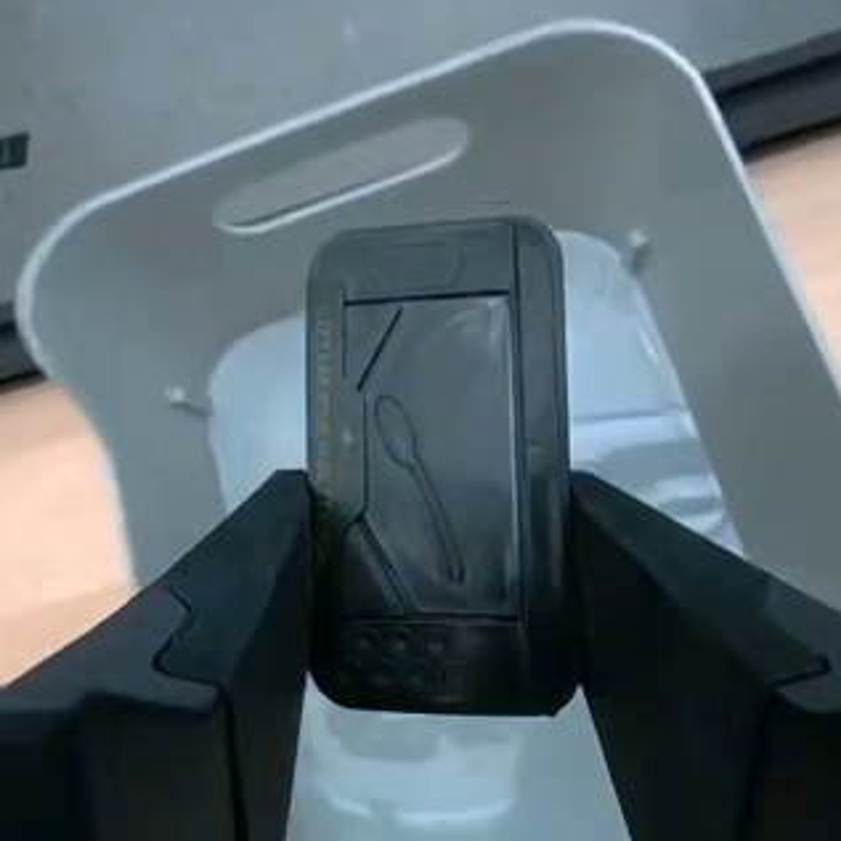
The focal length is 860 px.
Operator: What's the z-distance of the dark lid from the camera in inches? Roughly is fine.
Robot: 4
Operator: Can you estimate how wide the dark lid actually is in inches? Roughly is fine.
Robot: 1
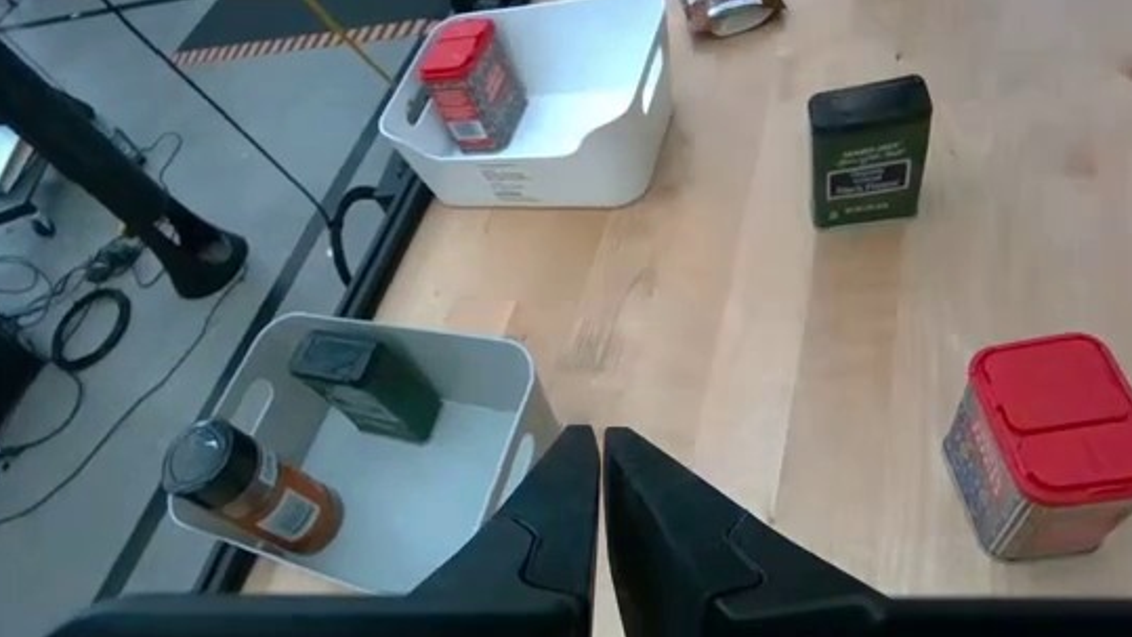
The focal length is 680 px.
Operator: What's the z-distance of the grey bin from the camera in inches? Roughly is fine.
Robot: 17
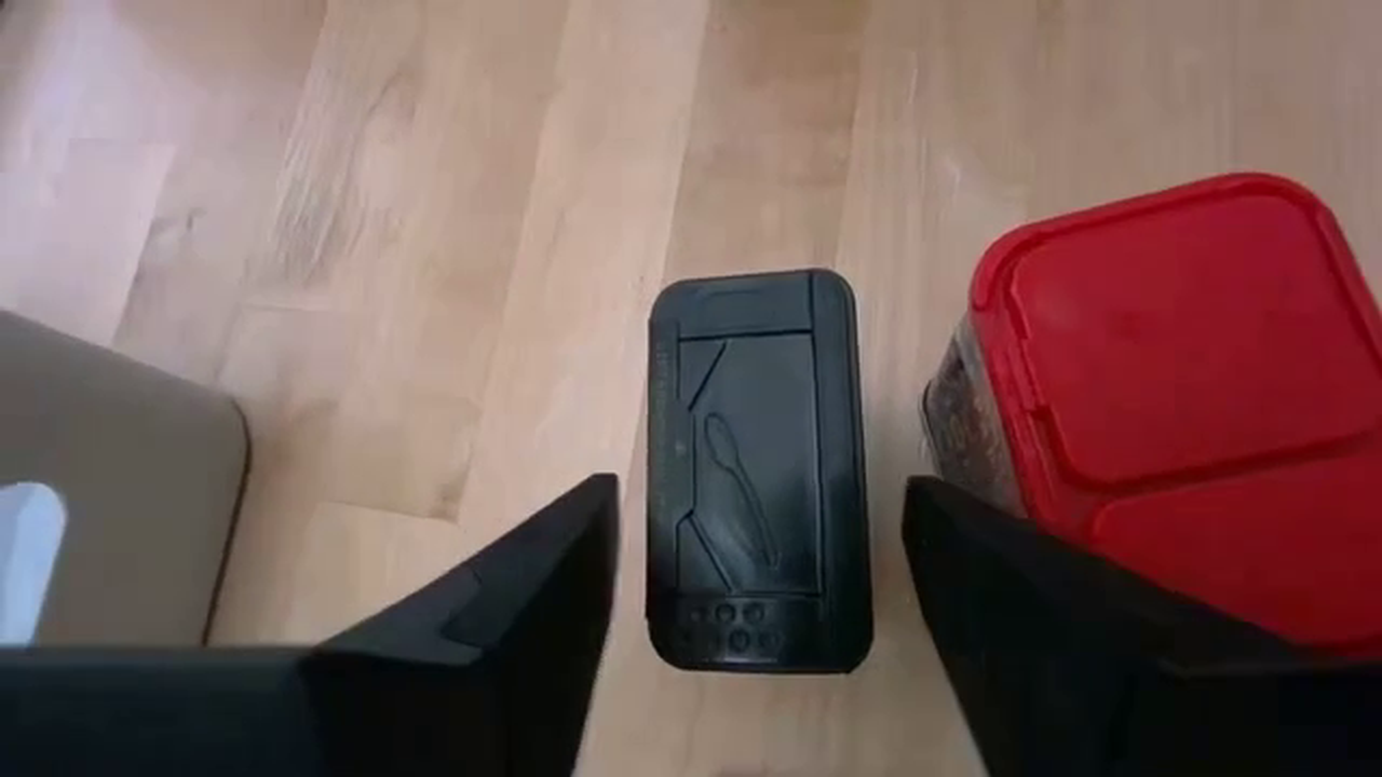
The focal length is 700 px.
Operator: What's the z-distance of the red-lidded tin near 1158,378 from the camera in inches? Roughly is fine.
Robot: 4
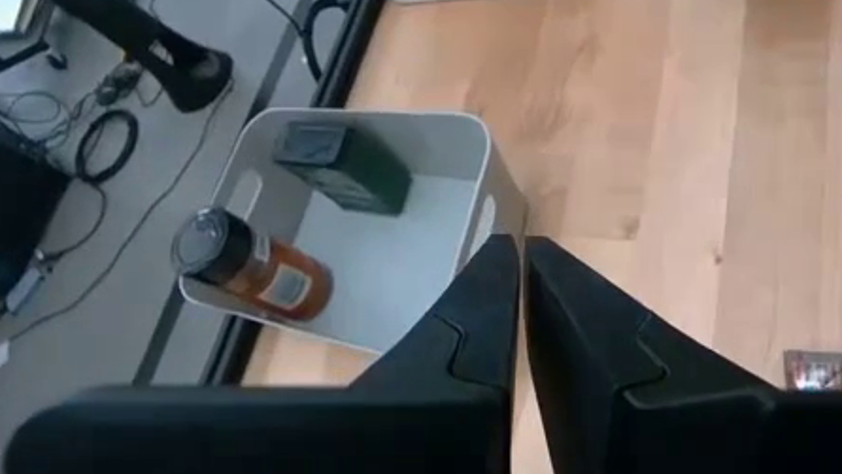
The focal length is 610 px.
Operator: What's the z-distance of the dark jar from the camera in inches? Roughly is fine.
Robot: 14
